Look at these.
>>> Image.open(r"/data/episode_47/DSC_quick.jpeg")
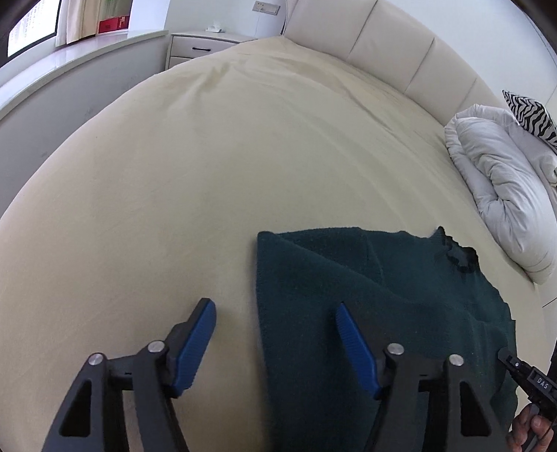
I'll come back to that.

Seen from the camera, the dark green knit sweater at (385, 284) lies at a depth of 148 millimeters.
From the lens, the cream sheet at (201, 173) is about 160 millimeters away.
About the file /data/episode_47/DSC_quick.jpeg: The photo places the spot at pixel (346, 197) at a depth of 206 millimeters.
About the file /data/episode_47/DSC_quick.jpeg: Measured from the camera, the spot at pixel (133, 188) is 133 millimeters away.
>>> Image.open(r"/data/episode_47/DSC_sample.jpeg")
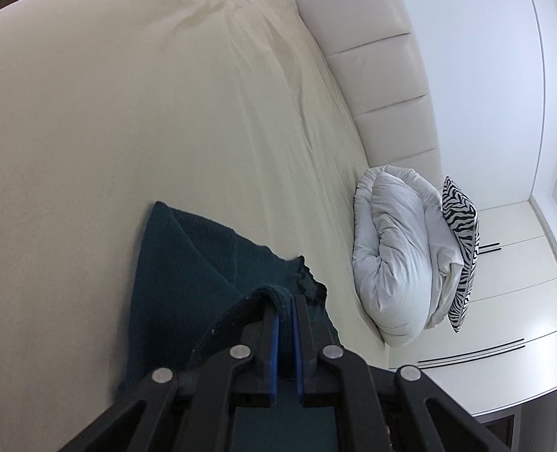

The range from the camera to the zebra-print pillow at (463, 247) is 632 millimeters.
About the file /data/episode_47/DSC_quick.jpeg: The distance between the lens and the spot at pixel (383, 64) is 1017 millimeters.
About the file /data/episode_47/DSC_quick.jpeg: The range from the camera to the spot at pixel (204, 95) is 239 millimeters.
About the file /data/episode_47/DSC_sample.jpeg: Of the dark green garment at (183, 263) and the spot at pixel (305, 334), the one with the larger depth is the dark green garment at (183, 263).
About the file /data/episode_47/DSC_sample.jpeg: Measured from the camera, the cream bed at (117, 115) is 142 millimeters away.
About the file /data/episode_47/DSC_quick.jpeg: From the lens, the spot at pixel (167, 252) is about 118 millimeters away.
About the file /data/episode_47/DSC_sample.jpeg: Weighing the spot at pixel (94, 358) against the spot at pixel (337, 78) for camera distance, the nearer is the spot at pixel (94, 358).
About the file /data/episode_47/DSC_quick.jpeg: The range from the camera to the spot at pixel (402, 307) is 137 millimeters.
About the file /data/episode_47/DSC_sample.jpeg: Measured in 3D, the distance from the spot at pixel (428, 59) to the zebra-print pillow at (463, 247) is 1329 millimeters.
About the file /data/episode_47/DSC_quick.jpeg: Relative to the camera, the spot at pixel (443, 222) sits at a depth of 278 millimeters.
